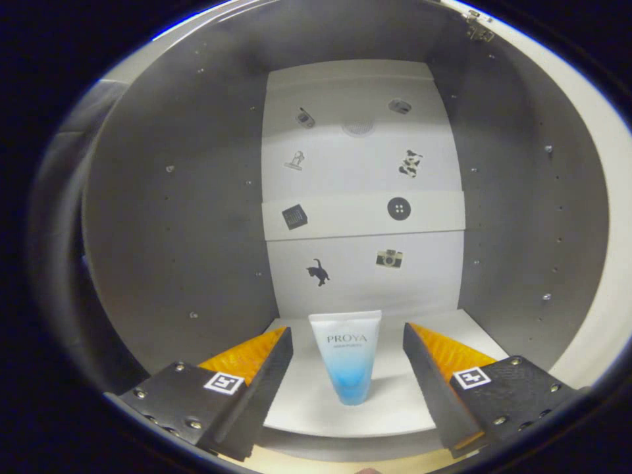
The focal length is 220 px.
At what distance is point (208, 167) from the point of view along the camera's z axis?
0.757ft

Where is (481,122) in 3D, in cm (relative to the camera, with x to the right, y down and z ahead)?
(22.4, -19.7, 19.6)

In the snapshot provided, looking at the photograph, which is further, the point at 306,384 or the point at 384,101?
the point at 384,101

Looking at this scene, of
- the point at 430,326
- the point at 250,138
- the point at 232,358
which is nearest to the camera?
the point at 232,358

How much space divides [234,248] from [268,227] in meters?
0.11

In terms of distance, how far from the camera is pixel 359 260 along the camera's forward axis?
1.170 feet

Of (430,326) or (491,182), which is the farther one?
(430,326)

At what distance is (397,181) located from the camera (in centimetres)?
33.3

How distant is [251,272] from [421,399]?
0.981 feet

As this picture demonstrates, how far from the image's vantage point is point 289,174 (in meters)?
0.37

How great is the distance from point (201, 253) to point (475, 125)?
1.382 feet

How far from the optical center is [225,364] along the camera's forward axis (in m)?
0.09

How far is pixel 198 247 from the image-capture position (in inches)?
8.47

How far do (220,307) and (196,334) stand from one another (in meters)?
0.06

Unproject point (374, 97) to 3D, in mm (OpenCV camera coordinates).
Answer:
(98, -314, 323)

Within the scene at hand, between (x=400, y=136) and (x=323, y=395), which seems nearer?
(x=323, y=395)

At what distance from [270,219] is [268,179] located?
84 mm

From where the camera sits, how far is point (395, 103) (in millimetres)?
316

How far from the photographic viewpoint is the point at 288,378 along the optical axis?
0.664 feet

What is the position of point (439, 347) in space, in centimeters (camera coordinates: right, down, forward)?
(6.8, 7.3, 9.3)

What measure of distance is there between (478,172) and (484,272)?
0.18 metres

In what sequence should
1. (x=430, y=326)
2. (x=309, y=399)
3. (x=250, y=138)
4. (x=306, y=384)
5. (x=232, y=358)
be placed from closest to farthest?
(x=232, y=358) → (x=309, y=399) → (x=306, y=384) → (x=430, y=326) → (x=250, y=138)

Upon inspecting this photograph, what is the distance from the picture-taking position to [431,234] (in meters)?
0.33
